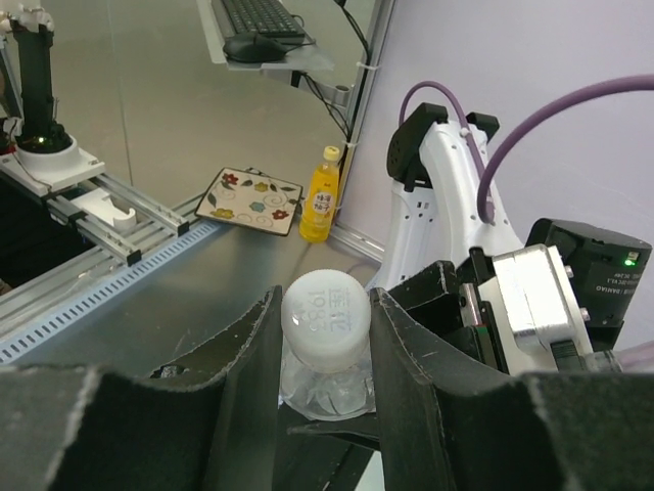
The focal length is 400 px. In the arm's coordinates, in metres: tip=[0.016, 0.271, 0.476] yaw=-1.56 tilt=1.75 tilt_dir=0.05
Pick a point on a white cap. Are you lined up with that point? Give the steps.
White cap: pixel (325, 306)
Spot straight below the gripper: (328, 293)
Gap right in the picture: about -0.001 m
Gap up in the picture: about -0.009 m
Picture right, in the arm's axes = (cos(yaw), sin(yaw)) = (cos(-1.56), sin(-1.56)) = (0.011, -1.000)
Picture up, in the arm's axes = (-sin(yaw), cos(yaw)) = (1.000, 0.011)
Move = gap right * picture right + gap up * picture up = -0.001 * (0.011, -1.000) + (-0.009) * (1.000, 0.011) = (-0.009, 0.001) m
Goal = tip + move = (0.016, 0.271) + (-0.009, 0.001) = (0.007, 0.272) m
Length of the move = sqrt((-0.009)^2 + 0.001^2) = 0.009 m
Lined up (within 0.02 m)? 0.009 < 0.02, so yes
